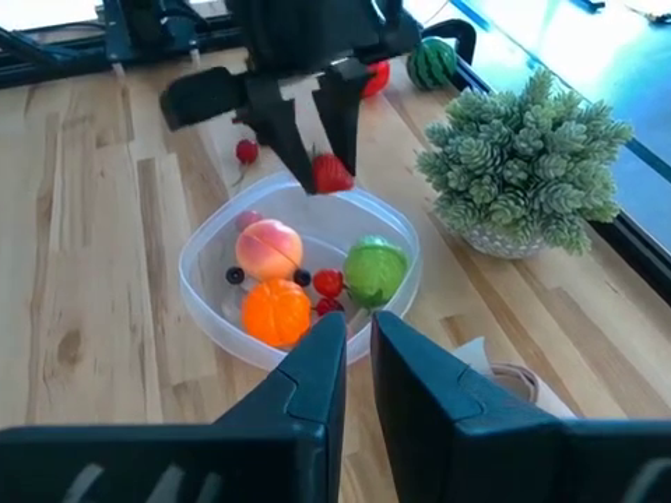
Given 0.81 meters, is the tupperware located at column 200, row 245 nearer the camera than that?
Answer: Yes
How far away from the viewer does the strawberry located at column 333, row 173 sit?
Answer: 0.351 meters
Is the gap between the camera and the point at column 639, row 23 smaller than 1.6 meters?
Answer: No
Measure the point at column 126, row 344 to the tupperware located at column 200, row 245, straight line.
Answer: 0.108 meters
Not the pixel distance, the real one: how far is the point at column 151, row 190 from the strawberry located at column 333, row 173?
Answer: 0.247 meters
